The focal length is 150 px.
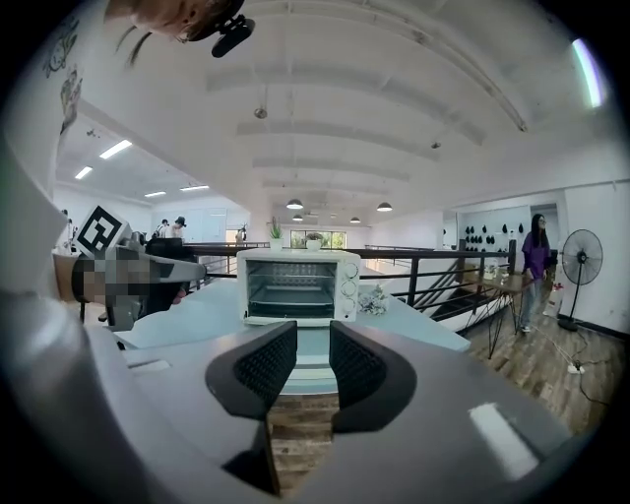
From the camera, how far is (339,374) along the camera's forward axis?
0.085 metres

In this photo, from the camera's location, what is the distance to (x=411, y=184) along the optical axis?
447.0cm

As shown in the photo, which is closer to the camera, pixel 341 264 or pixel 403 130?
pixel 341 264

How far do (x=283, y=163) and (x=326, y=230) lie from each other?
3537 millimetres

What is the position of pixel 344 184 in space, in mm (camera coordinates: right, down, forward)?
(1063, -2341, 5105)

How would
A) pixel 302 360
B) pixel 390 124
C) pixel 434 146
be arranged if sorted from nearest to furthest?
pixel 302 360
pixel 434 146
pixel 390 124

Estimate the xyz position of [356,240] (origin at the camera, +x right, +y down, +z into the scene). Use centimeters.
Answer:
(196.9, -38.0, 680.1)

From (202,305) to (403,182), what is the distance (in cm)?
626.1

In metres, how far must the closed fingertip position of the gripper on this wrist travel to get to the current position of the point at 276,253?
0.392

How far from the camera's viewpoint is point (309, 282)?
0.733 m

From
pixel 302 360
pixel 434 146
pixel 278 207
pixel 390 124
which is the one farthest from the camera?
pixel 278 207

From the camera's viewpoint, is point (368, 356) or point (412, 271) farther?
point (412, 271)

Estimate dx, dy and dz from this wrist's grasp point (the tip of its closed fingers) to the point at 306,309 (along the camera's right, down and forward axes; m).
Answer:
(-0.024, 0.177, 0.429)

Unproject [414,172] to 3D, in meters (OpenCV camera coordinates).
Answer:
(3.300, -2.510, 4.038)

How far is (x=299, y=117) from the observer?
8.094 feet

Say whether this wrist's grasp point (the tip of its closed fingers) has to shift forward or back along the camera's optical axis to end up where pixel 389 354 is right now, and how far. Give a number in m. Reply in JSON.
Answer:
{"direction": "back", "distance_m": 0.048}

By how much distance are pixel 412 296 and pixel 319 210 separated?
18.447 ft

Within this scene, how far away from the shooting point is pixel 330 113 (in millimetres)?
2346

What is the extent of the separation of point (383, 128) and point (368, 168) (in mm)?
1620

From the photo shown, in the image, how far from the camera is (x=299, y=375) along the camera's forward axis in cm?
27.0

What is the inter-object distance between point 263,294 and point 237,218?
17.701 ft

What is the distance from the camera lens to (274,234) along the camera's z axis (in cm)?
56.0

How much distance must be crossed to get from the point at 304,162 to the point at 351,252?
386.5cm

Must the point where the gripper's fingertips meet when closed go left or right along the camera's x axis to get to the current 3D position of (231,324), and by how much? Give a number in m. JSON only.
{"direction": "left", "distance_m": 0.303}

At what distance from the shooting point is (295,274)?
72.3 cm

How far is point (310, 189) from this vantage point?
5122 mm

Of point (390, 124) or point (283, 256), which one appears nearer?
point (283, 256)
